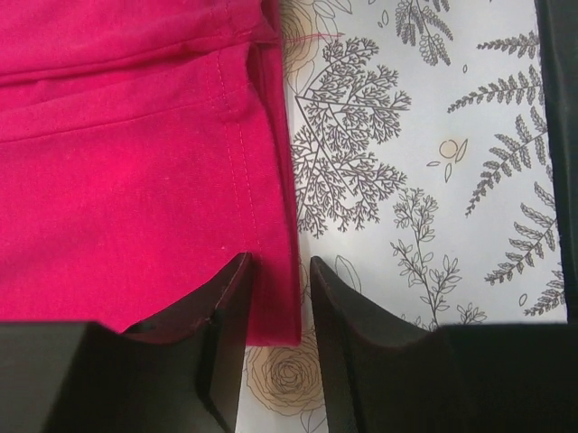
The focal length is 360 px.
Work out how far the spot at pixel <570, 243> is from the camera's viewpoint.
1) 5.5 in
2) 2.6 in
1
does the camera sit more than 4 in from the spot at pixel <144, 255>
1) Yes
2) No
1
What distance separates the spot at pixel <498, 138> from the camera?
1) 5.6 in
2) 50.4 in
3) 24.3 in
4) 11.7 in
1
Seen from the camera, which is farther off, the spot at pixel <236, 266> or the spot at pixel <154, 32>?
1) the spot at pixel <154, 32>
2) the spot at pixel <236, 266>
1
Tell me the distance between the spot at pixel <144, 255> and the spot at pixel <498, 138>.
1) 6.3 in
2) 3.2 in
1
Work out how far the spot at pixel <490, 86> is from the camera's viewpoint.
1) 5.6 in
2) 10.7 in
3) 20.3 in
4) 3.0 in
1
